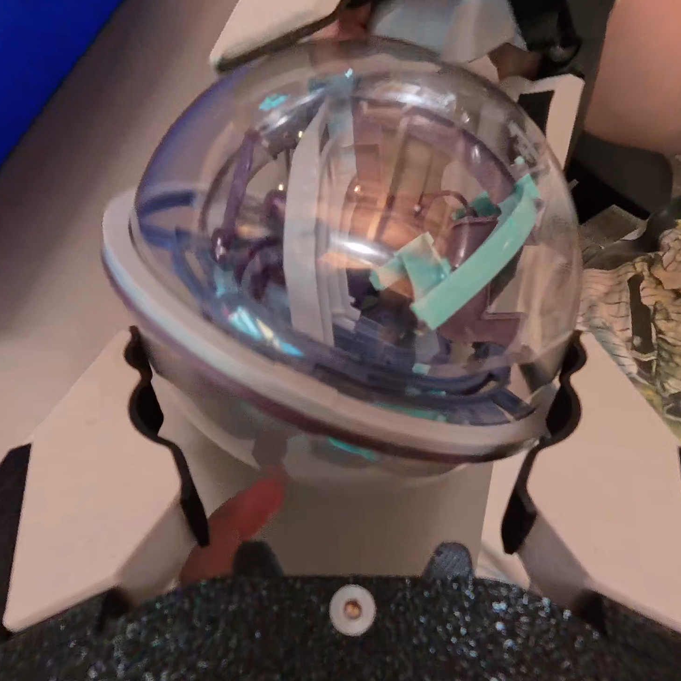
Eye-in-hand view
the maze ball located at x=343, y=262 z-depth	88 mm
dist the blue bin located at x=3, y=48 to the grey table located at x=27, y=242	77 mm
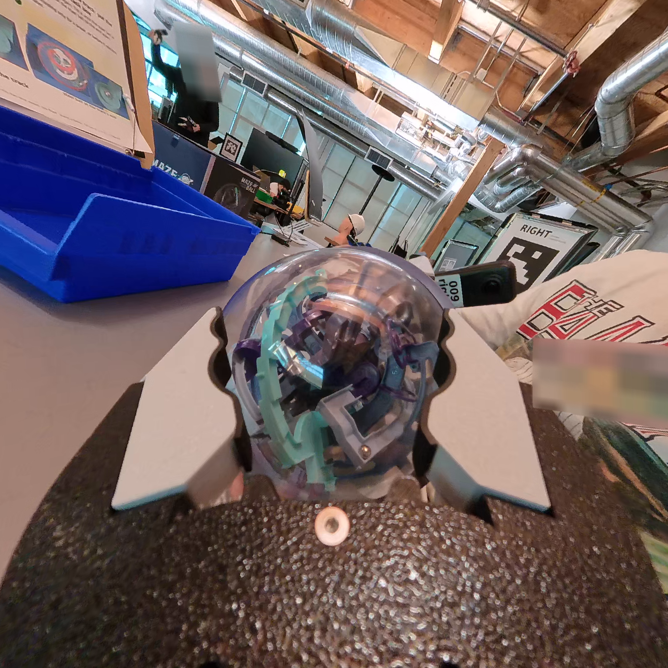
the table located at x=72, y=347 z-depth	208 mm
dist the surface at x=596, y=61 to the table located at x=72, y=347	4602 mm
